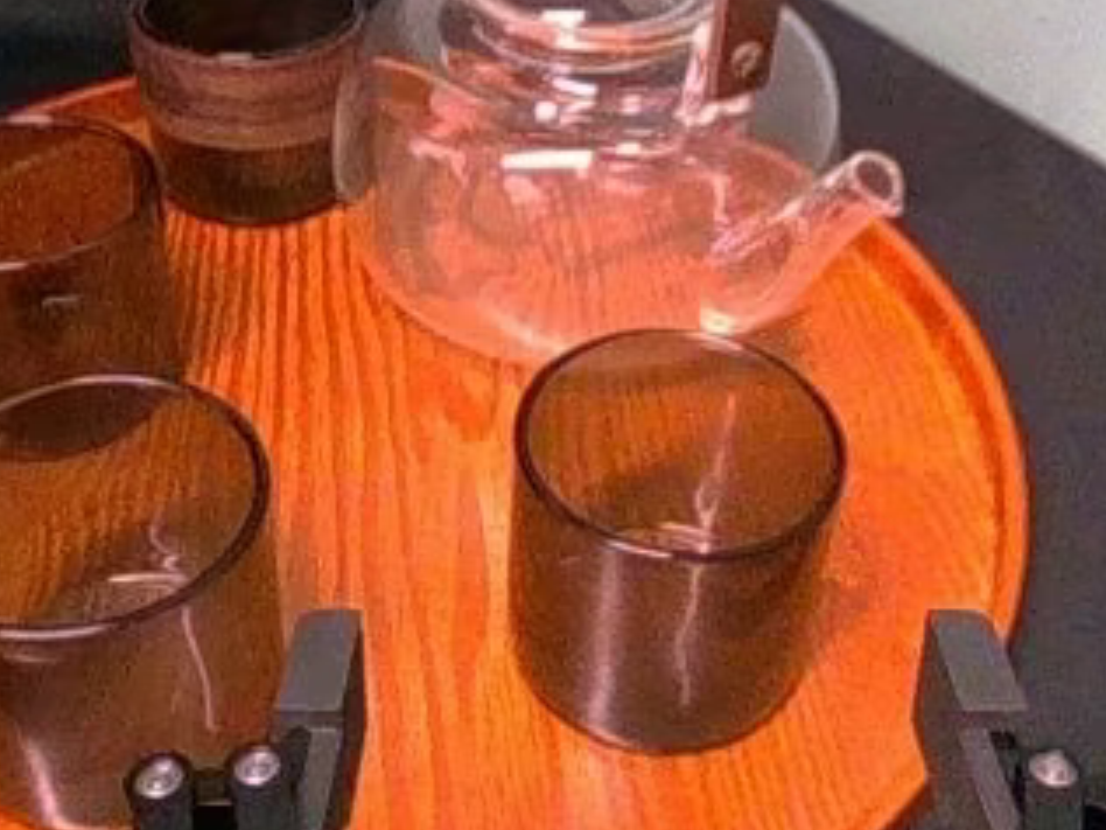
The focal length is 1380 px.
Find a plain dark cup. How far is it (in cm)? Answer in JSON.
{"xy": [677, 453], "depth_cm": 31.4}
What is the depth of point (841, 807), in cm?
27.1
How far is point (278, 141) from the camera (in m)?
0.402
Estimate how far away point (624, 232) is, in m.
0.342
